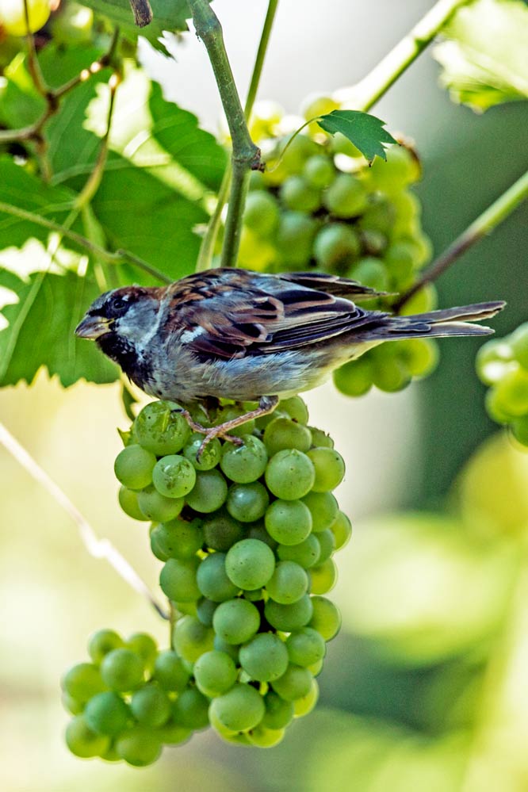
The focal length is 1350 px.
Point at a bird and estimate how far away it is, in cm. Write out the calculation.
Position in the image: (253, 334)
Endpoints: (82, 337), (503, 305)
Span in pixels = √((503 - 82)² + (337 - 305)²) = 422 px
True span ≈ 16.2 cm
Depth = focal length × true span / span in pixels = 1350 × 16.2 / 422 = 51.8 cm
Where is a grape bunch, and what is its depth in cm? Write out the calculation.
Position in the image: (219, 587)
Endpoints: (152, 761), (285, 399)
Span in pixels = √((285 - 152)² + (761 - 399)²) = 386 px
True span ≈ 12.6 cm
Depth = focal length × true span / span in pixels = 1350 × 12.6 / 386 = 44.1 cm
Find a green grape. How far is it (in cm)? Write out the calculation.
Position in the image: (250, 564)
Endpoints: (240, 587), (258, 540)
Span in pixels = √((258 - 240)² + (587 - 540)²) = 50 px
True span ≈ 1.6 cm
Depth = focal length × true span / span in pixels = 1350 × 1.6 / 50 = 43.2 cm
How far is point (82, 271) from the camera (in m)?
0.532
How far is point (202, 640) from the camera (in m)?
0.454
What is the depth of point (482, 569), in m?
0.652
